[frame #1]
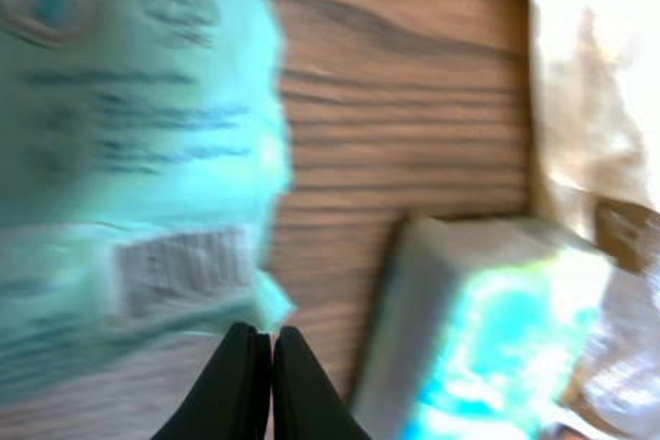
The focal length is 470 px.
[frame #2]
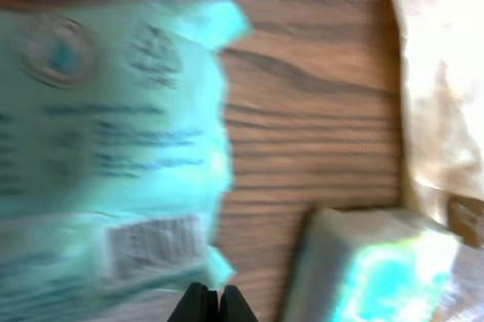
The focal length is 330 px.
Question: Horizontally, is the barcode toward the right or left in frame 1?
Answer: Left

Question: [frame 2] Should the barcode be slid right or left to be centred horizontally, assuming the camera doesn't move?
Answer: Right

